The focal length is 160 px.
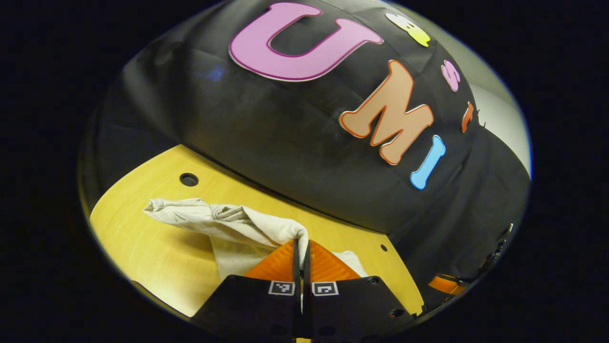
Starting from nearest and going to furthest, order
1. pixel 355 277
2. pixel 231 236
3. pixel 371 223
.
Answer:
pixel 355 277 → pixel 231 236 → pixel 371 223

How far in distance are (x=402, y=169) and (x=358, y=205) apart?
23.5 centimetres

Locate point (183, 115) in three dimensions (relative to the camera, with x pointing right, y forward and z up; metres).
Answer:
(-0.325, 0.283, 0.180)

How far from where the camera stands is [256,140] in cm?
36.4

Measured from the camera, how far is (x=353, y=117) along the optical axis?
35.2 centimetres

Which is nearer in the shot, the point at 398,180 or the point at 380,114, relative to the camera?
the point at 380,114

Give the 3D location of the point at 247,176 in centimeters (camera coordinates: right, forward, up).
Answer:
(-17.1, 43.5, -1.0)

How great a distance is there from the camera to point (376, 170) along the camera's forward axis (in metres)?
0.470

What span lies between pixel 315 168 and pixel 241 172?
0.215 metres

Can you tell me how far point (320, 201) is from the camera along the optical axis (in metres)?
0.512

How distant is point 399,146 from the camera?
430 millimetres

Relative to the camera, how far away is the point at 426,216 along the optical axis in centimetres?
64.8

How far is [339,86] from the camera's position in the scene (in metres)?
0.299

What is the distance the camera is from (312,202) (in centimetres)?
51.4

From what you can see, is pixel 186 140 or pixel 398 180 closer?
pixel 186 140

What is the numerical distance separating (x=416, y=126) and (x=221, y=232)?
59.4 centimetres

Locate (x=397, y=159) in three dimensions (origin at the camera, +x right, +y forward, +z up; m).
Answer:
(0.331, 0.463, 0.059)

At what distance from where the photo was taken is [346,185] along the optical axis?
0.485 meters

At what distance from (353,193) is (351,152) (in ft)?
0.582

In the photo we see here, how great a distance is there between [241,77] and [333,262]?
0.400 m

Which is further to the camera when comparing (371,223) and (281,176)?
(371,223)

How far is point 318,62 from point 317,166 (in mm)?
315

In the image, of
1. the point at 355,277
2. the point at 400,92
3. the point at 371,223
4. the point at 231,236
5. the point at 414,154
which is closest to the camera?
the point at 355,277
